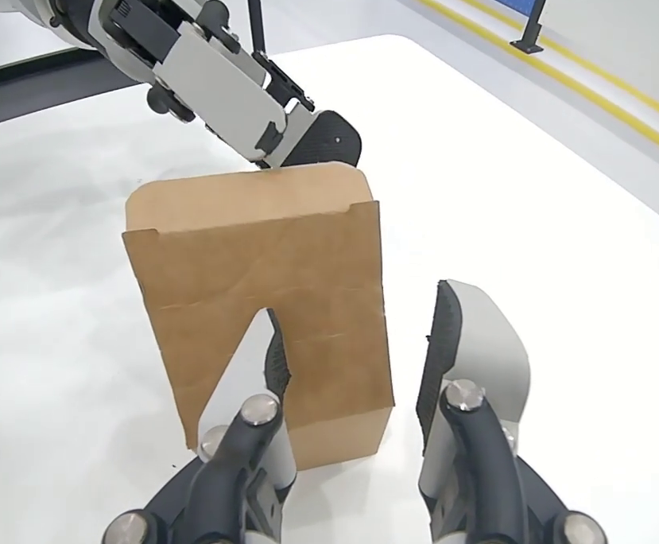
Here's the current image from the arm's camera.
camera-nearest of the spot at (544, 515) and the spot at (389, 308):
the spot at (544, 515)
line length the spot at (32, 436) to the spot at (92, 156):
26 centimeters
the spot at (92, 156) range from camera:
38 centimeters
